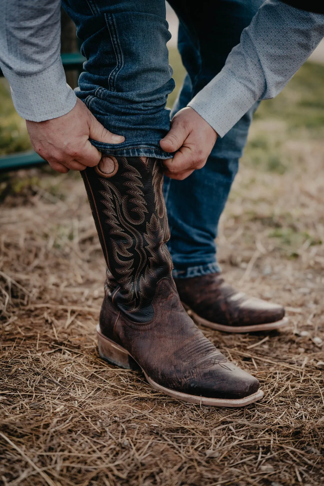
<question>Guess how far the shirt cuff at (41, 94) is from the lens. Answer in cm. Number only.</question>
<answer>83.0</answer>
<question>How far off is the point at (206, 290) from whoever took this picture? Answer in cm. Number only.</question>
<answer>115.5</answer>
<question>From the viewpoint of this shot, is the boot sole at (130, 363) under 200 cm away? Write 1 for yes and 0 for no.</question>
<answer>1</answer>
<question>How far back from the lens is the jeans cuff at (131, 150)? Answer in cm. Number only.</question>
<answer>88.6</answer>
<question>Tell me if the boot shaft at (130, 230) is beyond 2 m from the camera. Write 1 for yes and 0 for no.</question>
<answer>0</answer>
